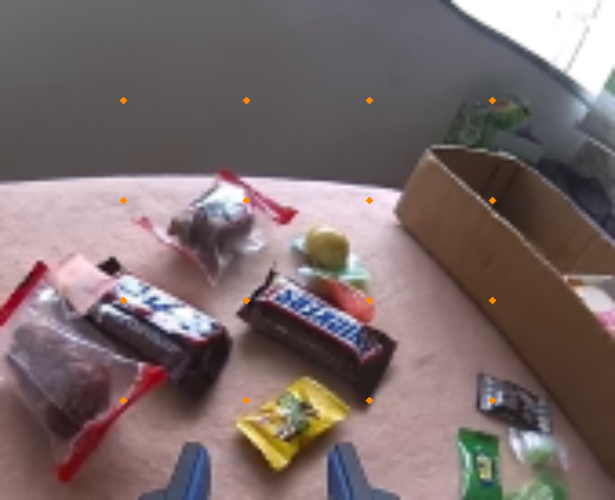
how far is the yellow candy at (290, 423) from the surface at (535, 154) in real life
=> 986 mm.
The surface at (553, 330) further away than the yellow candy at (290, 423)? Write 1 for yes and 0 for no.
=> 1
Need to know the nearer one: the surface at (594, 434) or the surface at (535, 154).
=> The surface at (594, 434).
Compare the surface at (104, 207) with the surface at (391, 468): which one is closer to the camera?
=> The surface at (391, 468).
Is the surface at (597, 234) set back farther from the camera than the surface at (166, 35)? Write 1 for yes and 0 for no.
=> 0
